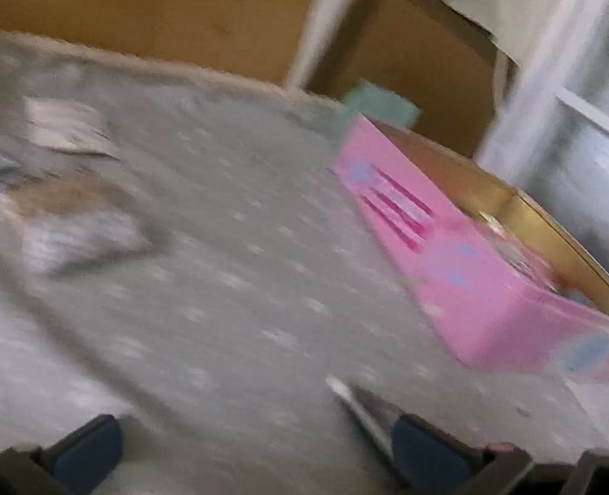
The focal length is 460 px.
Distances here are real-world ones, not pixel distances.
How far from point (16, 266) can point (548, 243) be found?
603 mm

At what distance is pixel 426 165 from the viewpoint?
55.4 centimetres

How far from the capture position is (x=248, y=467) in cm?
15.7

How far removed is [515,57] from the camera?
0.690m

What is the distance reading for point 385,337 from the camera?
26.9 centimetres

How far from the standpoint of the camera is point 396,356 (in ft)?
0.848

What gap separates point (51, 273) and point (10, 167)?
0.100 meters

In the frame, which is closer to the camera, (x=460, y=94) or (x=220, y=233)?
(x=220, y=233)

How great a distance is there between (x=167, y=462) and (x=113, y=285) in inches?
3.80

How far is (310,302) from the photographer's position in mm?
266

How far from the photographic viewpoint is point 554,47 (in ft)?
2.158

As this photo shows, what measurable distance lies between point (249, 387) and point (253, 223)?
0.151 metres

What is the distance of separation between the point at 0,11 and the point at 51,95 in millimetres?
120

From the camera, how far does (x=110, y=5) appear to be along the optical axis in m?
0.409

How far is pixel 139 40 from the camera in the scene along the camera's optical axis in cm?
45.1

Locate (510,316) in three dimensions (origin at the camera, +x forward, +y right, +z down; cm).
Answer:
(26.0, 12.9, 3.9)

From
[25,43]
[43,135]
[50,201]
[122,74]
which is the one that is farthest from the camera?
[122,74]

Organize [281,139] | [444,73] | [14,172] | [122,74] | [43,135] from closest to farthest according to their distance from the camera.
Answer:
[14,172] < [43,135] < [122,74] < [281,139] < [444,73]

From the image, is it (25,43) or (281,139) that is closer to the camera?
(25,43)

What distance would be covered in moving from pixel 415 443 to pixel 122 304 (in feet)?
0.473

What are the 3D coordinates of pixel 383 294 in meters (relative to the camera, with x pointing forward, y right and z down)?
(0.312, 0.055, 0.032)

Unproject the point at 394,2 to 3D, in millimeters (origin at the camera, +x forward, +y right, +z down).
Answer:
(520, 121, -320)

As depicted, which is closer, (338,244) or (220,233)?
(220,233)
